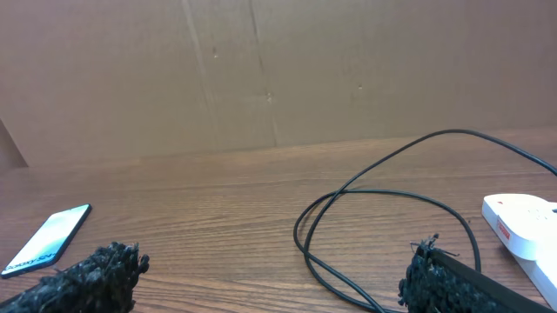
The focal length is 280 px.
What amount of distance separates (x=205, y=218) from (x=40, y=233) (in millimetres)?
301

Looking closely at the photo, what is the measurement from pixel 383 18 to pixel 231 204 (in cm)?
42.8

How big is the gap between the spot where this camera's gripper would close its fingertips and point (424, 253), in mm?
47

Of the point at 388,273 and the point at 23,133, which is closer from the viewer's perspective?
the point at 388,273

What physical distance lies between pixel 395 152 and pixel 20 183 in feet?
3.155

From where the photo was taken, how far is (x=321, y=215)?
40.6 centimetres

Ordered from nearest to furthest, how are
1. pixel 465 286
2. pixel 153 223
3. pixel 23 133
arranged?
pixel 465 286 < pixel 153 223 < pixel 23 133

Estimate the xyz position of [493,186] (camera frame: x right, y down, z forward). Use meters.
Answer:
(0.305, 0.044, 0.393)

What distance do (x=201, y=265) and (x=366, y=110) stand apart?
1.411 ft

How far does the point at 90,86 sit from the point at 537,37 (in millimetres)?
937

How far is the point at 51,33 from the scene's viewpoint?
0.668 meters

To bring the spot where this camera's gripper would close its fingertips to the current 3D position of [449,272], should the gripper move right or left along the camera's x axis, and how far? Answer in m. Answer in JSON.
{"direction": "right", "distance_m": 0.047}

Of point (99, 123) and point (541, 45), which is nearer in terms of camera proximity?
point (541, 45)

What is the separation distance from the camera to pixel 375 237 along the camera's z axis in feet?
1.141

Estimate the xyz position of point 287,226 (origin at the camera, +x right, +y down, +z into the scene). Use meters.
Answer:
(0.016, 0.101, 0.399)

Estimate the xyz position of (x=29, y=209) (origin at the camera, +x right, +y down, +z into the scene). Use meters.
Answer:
(-0.537, 0.117, 0.608)

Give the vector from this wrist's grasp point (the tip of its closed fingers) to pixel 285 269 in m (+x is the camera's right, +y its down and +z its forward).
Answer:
(0.012, 0.099, 0.235)

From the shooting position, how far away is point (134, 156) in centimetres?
77.4

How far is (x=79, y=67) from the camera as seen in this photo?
692 millimetres

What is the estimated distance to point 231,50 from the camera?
59.4 cm

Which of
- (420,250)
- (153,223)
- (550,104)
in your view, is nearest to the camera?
(420,250)

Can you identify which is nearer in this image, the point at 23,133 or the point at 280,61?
the point at 280,61

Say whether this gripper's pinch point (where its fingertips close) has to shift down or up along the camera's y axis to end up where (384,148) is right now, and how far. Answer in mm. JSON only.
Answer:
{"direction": "up", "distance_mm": 49}

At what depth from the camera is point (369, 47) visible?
533 mm

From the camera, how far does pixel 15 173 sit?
2.790 feet

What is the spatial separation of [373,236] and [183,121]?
52.3cm

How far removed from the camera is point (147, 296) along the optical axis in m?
0.330
